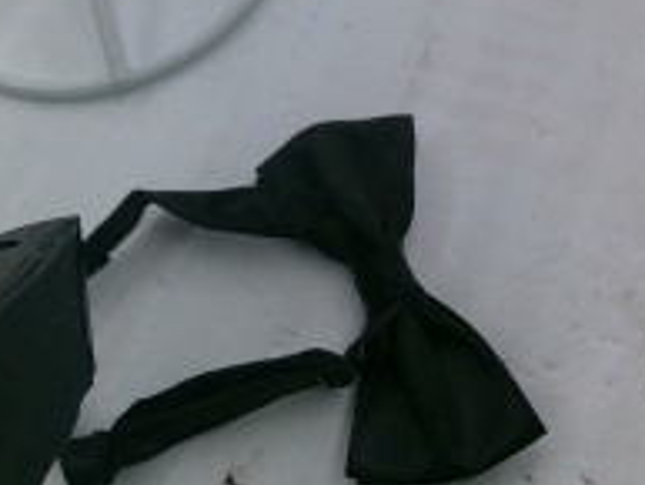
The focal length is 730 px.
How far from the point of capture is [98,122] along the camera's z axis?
0.747ft

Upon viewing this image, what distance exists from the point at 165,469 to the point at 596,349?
0.117 m

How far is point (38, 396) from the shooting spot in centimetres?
7.5

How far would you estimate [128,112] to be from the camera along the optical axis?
22.8 cm

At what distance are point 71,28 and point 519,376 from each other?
7.07 inches

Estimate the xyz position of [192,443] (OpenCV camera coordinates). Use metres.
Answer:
(-0.035, 0.053, 0.194)

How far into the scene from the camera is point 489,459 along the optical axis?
174 millimetres

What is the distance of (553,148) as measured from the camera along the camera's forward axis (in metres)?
0.210

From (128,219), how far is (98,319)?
1.22 inches

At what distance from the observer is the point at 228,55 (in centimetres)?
23.1

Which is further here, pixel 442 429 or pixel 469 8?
pixel 469 8

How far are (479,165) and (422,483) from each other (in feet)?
0.293

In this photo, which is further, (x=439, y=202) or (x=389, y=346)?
(x=439, y=202)

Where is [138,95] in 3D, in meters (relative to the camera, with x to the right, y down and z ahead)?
(-0.059, -0.047, 0.229)

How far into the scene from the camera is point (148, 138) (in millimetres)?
224

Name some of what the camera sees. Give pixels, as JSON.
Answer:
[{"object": "bow tie", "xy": [399, 306]}]

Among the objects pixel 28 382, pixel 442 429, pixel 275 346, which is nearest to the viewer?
pixel 28 382

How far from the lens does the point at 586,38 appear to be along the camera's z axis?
220 millimetres
